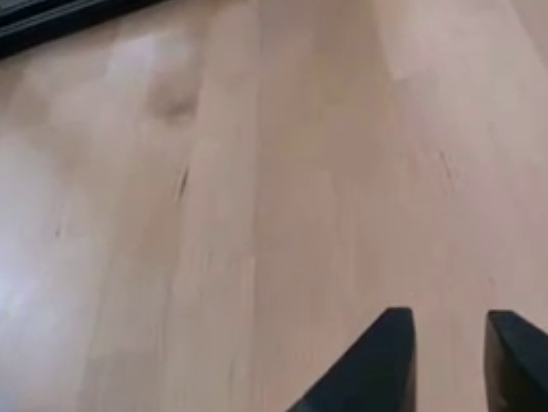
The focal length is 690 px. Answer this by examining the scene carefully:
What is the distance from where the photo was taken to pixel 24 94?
0.65m

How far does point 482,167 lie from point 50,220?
0.29m

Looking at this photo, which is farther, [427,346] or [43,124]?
[43,124]

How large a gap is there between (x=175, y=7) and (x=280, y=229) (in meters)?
0.35

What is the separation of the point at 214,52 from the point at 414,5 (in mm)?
168

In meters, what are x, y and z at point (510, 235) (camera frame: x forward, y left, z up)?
(0.321, -0.115, -0.014)

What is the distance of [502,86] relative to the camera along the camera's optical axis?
40.6 centimetres

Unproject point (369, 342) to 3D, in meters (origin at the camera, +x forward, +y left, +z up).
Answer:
(0.092, -0.013, -0.019)

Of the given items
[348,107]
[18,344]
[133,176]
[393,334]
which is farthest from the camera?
[133,176]

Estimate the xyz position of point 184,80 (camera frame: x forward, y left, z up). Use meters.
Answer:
(0.564, 0.067, 0.098)

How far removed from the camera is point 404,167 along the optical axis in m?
0.39

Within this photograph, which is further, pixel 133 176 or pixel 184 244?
pixel 133 176

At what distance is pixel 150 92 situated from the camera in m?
0.57

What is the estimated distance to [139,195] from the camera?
473 millimetres

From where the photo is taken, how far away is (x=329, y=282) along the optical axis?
34.8cm

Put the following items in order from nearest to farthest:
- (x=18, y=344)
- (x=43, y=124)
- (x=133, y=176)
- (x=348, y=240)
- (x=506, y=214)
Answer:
(x=506, y=214) < (x=348, y=240) < (x=18, y=344) < (x=133, y=176) < (x=43, y=124)

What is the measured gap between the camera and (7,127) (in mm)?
621

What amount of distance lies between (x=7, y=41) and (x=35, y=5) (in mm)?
54

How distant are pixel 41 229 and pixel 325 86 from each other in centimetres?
21.2

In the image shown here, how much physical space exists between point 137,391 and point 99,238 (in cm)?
13.4

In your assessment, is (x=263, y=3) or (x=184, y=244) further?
(x=263, y=3)

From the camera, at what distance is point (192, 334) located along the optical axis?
36.2cm

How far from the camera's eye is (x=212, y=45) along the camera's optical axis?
1.930ft
